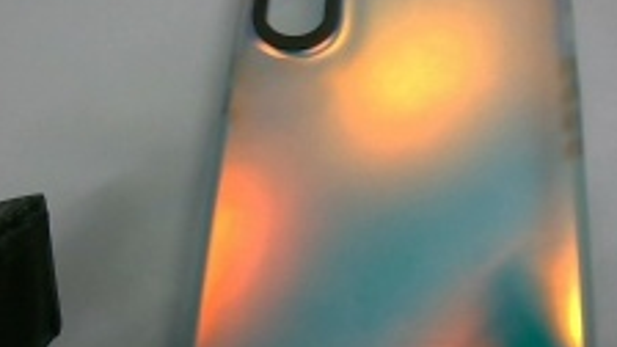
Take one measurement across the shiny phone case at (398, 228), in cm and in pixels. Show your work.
Real span ≈ 7.6 cm
Endpoints: (196, 228), (585, 228)
Apparent span = 585 − 196 = 389 px
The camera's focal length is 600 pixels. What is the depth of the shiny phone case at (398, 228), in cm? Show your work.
Depth = focal length × real span ÷ apparent span = 600 × 7.6 ÷ 389 = 11.7 cm
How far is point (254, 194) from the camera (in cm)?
11.9
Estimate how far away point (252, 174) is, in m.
0.120
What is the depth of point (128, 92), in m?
0.140
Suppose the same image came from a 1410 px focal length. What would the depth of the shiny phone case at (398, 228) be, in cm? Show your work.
Depth = focal length × real span ÷ apparent span = 1410 × 7.6 ÷ 389 = 27.5 cm
